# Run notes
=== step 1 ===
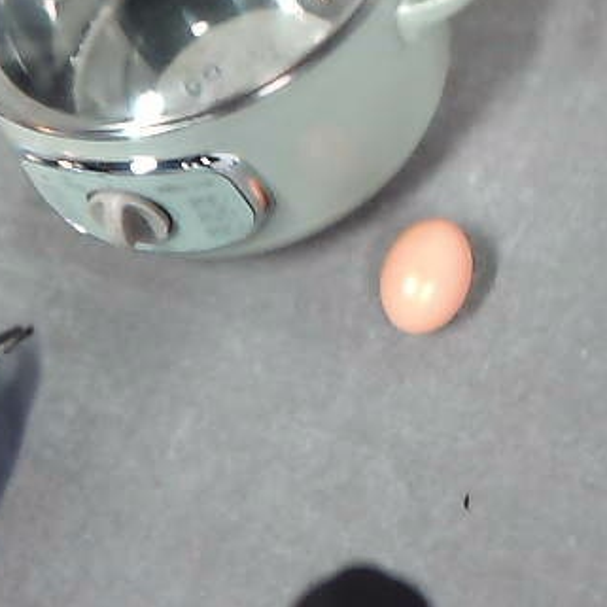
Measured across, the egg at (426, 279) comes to 4 cm.
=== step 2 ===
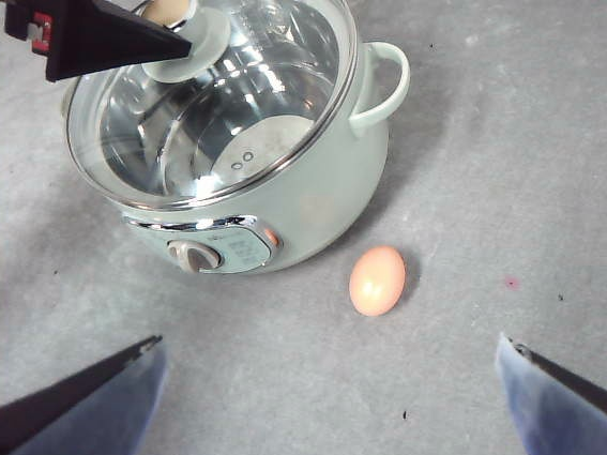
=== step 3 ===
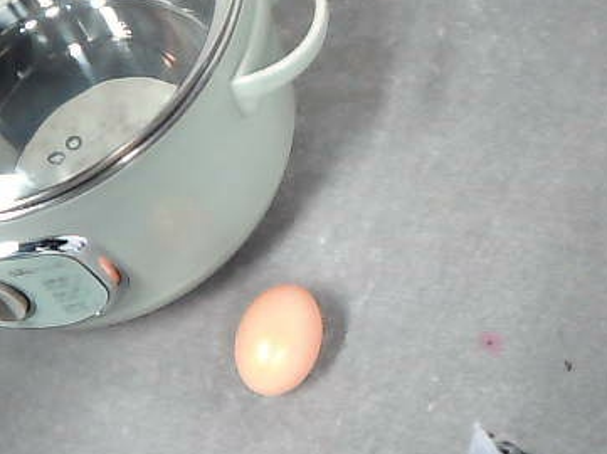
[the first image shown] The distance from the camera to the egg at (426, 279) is 40 cm.
